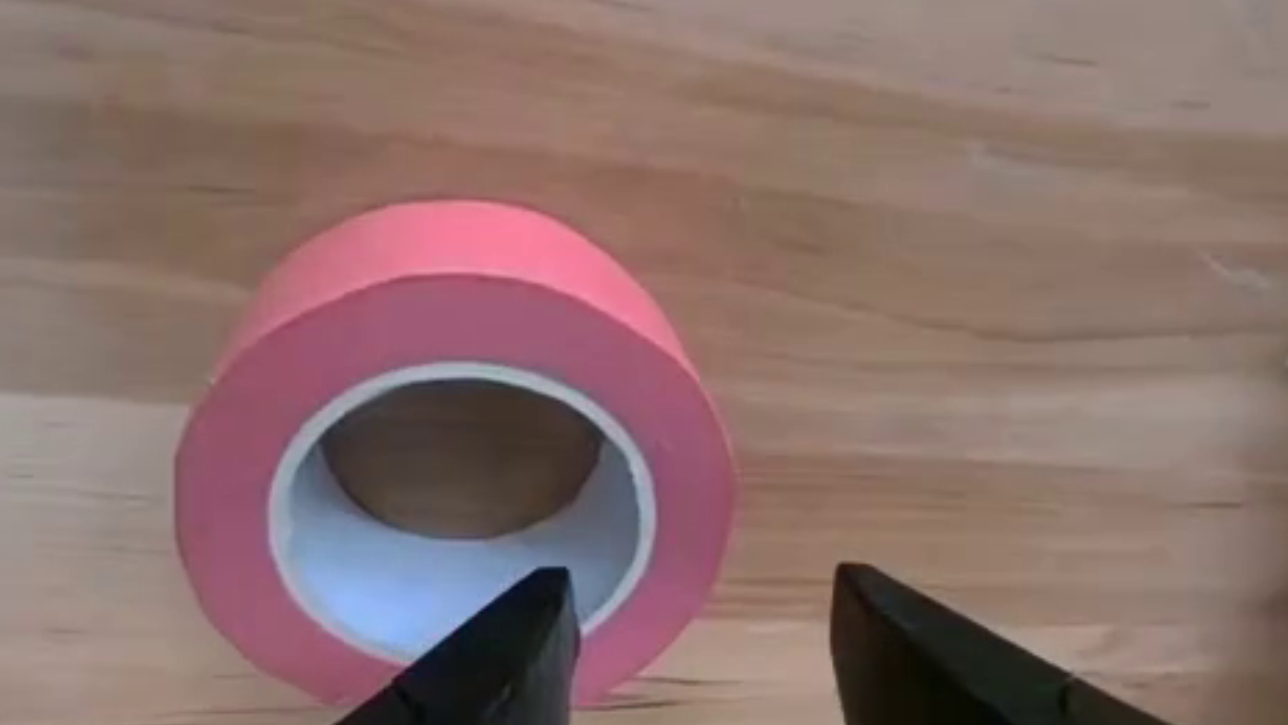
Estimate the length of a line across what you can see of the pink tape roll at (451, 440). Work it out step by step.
Actual size ≈ 6.0 cm
Opposite edges: (181, 452), (728, 452)
Apparent size = 728 - 181 = 547 px
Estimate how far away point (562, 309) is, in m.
0.093
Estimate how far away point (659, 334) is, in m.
0.100
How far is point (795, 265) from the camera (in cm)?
12.0
